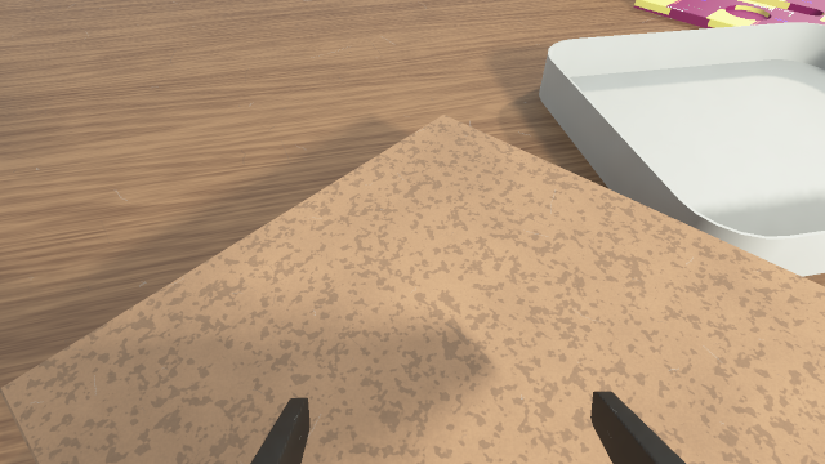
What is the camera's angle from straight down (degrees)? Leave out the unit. 45
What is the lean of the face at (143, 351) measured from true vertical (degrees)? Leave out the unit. 90
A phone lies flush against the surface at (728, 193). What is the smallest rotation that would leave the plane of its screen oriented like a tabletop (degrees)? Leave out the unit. 0
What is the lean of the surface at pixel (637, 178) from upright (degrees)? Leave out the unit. 0
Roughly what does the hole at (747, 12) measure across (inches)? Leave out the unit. 1.5
